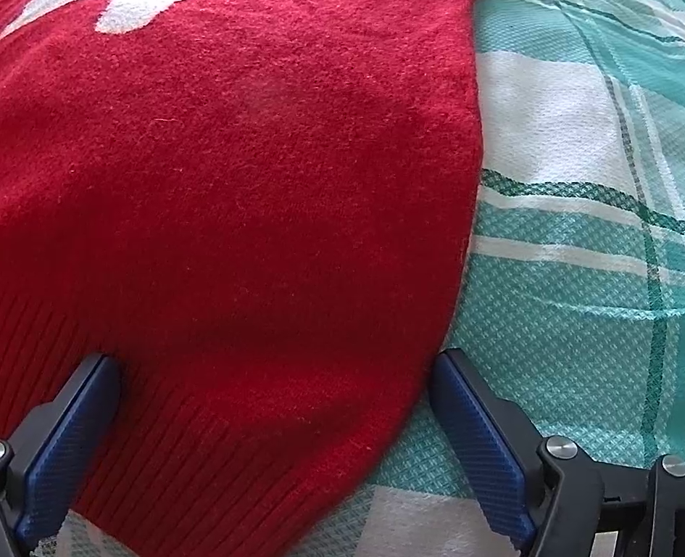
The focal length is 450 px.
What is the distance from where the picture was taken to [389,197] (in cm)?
11.6

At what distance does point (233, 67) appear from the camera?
0.432ft

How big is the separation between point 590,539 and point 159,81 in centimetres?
16.1

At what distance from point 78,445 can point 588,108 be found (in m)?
0.20

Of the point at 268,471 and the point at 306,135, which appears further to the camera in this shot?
the point at 306,135

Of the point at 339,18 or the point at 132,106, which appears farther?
the point at 339,18

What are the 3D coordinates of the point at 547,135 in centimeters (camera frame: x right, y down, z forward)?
(7.3, -4.7, 13.8)

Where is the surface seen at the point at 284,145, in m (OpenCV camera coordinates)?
(-0.015, -0.036, 0.118)

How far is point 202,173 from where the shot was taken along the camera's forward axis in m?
0.11

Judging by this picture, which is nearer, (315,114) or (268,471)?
(268,471)

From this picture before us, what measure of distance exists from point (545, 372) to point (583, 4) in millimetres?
242

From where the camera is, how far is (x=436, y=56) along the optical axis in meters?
0.15

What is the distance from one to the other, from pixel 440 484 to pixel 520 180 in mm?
89

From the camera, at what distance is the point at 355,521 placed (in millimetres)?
89

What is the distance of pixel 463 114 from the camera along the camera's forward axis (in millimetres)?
133

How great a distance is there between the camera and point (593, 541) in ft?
0.18

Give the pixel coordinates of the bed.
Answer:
(665, 248)

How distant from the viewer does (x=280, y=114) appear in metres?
0.12
